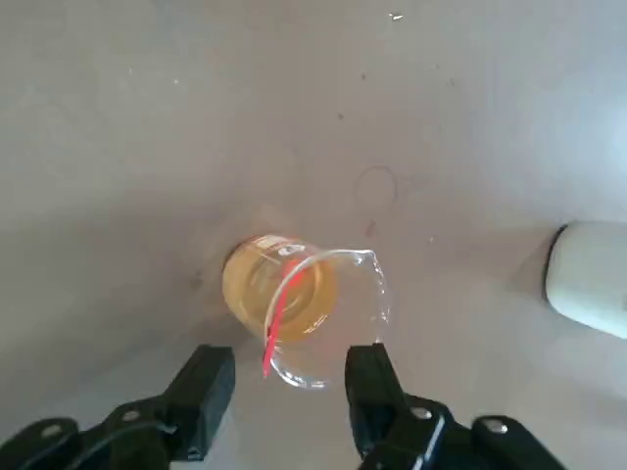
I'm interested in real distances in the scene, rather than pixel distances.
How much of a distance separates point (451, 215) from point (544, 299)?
20.6cm

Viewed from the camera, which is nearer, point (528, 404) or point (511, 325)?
point (511, 325)

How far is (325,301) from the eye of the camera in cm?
26.2

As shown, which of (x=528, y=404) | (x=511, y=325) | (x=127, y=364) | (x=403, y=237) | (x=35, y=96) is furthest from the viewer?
(x=528, y=404)

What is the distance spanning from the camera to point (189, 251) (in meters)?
0.26

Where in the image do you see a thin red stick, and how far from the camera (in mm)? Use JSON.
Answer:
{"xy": [272, 337], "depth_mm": 185}

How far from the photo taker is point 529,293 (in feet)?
1.48

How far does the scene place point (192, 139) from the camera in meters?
0.24

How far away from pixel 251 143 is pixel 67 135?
4.28 inches

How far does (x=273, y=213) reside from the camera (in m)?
0.28

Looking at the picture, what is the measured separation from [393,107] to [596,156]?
0.33 m

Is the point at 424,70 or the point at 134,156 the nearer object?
the point at 134,156

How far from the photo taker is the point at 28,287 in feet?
0.71

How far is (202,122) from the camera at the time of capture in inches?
9.69

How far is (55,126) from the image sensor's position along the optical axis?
0.21 meters

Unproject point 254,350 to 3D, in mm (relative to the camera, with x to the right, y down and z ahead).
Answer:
(-48, 85, 291)

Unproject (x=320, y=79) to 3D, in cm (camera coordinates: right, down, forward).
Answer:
(0.3, -11.8, 28.0)

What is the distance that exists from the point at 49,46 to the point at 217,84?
3.59 inches
